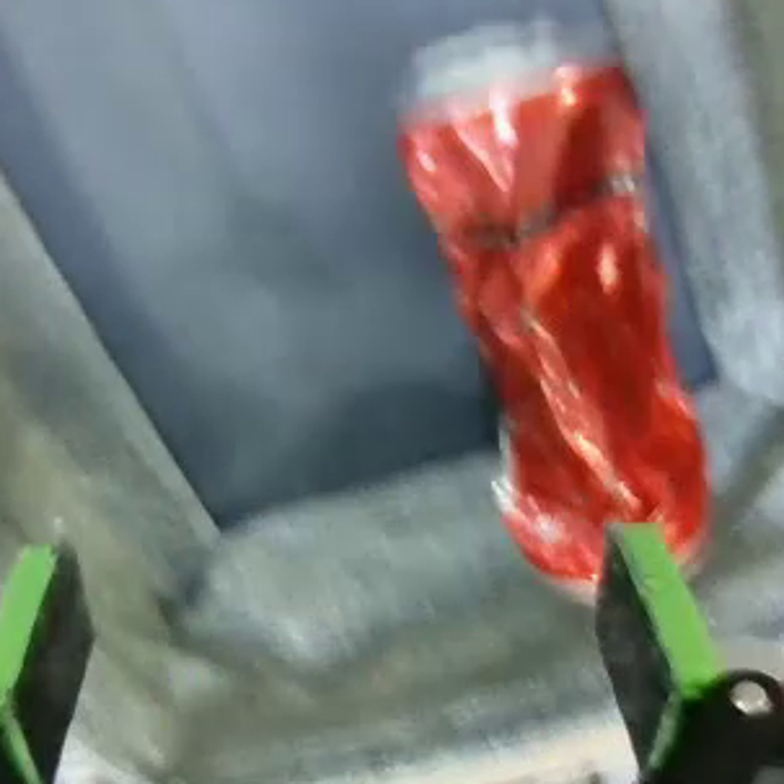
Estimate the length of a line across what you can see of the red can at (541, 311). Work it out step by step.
Actual span: about 4.9 cm
Edges: (472, 331), (664, 276)
Span in the image = sqrt((664 - 472)^2 + (331 - 276)^2) = 200 px
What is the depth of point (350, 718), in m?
0.253
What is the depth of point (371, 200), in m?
0.236
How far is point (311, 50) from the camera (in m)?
0.220
